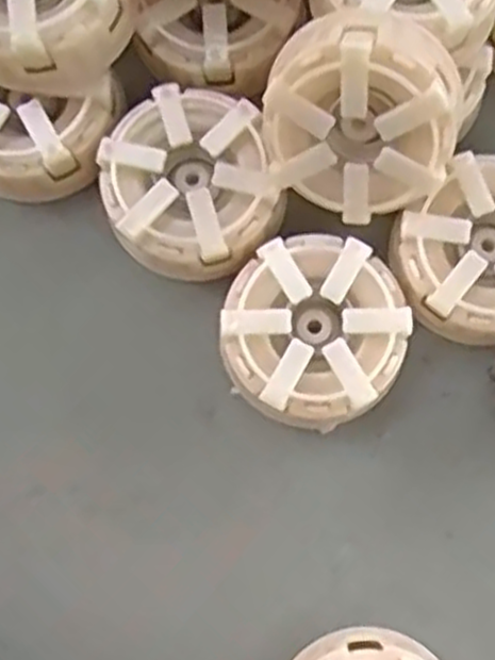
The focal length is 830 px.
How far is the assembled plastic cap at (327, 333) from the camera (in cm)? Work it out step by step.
Endpoints: (320, 234), (320, 432)
True size ≈ 6.7 cm
Apparent size = 432 - 234 = 198 px
Depth = focal length * true size / apparent size = 830 * 6.7 / 198 = 28.1 cm
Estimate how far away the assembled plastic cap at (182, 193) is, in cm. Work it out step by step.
Endpoints: (191, 89), (191, 282)
True size ≈ 6.6 cm
Apparent size = 282 - 89 = 193 px
Depth = focal length * true size / apparent size = 830 * 6.6 / 193 = 28.4 cm
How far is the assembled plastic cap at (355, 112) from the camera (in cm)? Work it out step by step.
Endpoints: (357, 8), (357, 225)
True size ≈ 6.8 cm
Apparent size = 225 - 8 = 217 px
Depth = focal length * true size / apparent size = 830 * 6.8 / 217 = 26.0 cm
